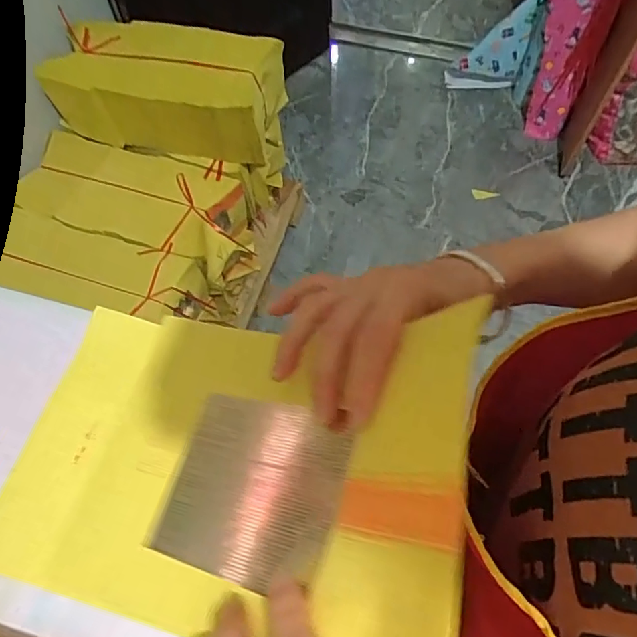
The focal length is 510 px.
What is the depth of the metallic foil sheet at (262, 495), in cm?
25.7
